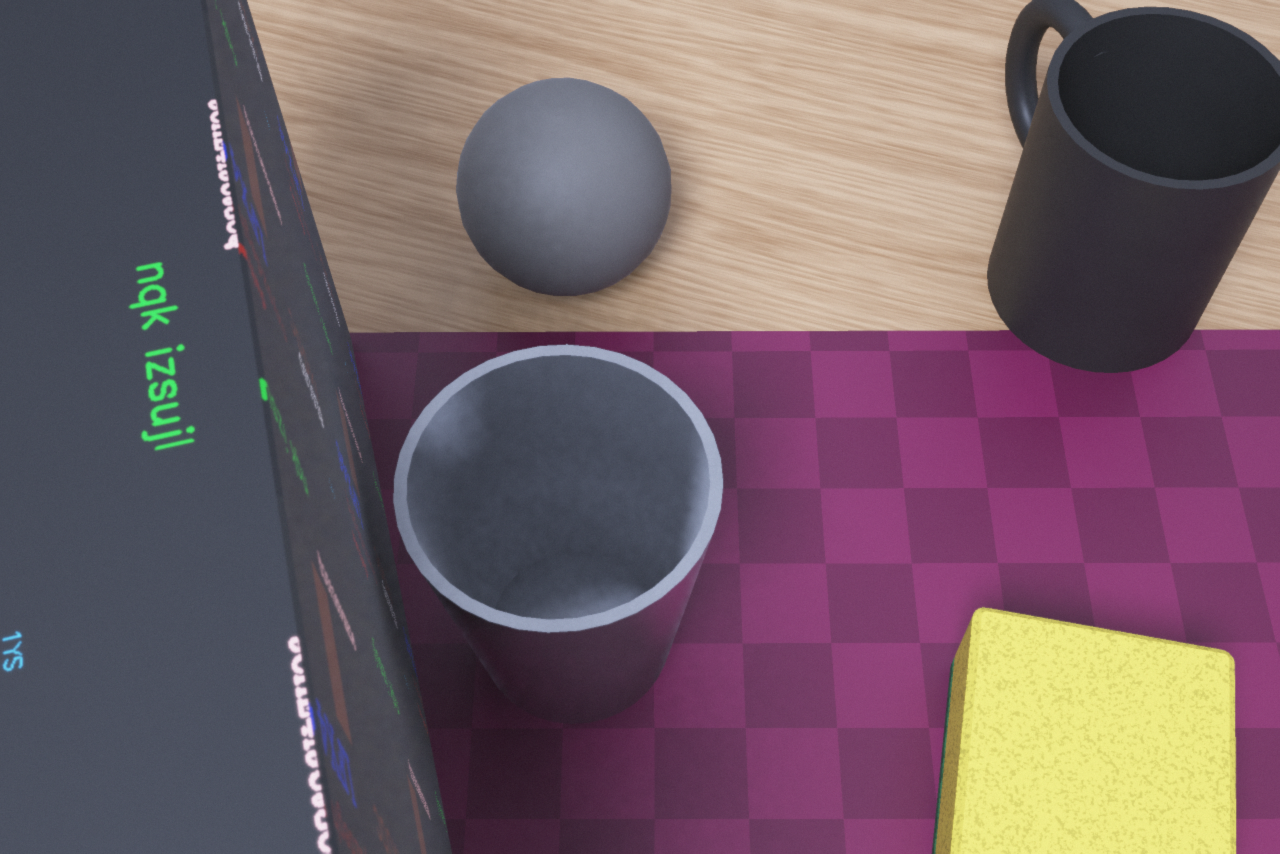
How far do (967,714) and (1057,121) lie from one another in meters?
0.160

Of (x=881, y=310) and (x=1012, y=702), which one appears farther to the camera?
(x=881, y=310)

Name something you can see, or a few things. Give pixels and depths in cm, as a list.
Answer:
- cup [562, 521]: 40.9 cm
- ball [564, 187]: 42.3 cm

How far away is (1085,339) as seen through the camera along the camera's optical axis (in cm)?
44.4

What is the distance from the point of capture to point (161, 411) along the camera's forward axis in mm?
204

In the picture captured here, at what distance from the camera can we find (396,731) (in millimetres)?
293

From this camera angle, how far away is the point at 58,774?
17.7 centimetres

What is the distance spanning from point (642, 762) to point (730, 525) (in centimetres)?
7.6

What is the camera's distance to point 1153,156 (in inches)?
18.17

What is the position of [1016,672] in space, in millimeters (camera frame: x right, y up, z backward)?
(94, -61, -366)

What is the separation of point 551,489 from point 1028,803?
14.5 cm

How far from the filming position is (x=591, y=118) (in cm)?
42.8

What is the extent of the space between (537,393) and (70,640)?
0.189 metres

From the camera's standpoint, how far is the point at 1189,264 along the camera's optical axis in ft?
1.350

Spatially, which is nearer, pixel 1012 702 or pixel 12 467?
pixel 12 467

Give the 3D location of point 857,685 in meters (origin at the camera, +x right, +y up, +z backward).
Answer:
(0.060, -0.071, -0.403)

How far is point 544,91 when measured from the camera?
435mm
